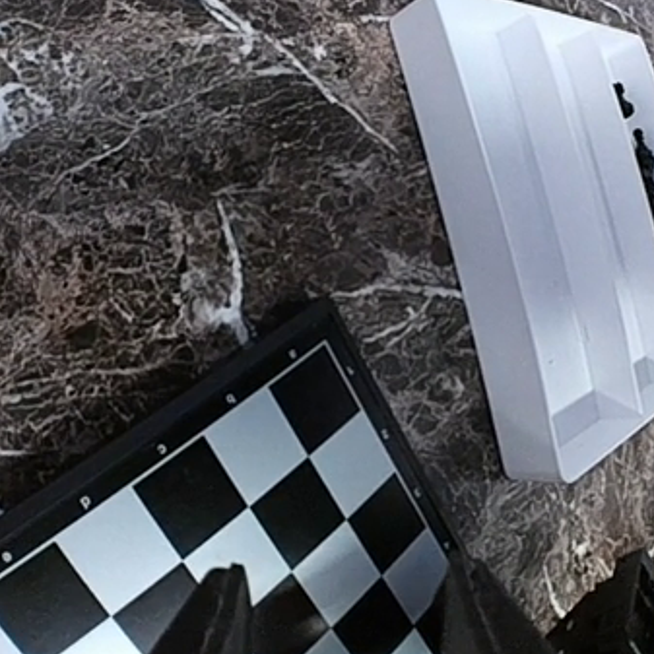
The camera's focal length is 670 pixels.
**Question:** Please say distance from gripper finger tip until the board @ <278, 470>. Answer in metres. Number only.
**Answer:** 0.146

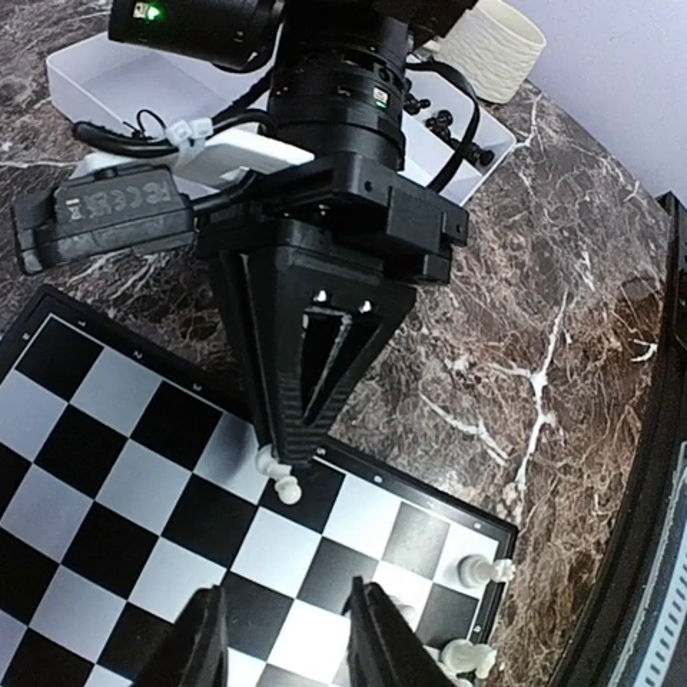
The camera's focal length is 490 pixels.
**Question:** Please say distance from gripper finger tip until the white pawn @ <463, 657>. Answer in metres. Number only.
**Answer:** 0.155

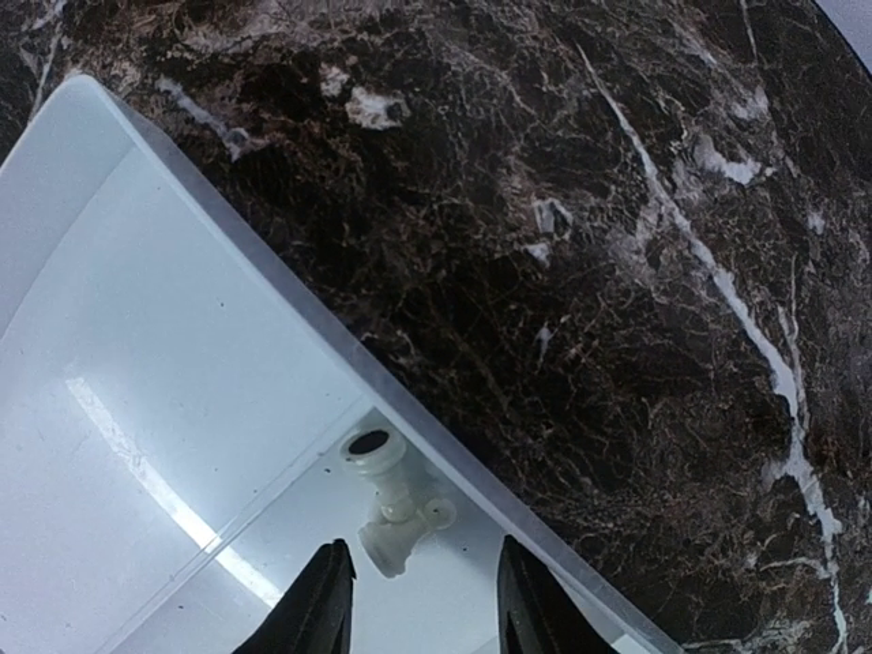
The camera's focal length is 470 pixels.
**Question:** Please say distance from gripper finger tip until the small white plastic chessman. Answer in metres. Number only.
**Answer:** 0.018

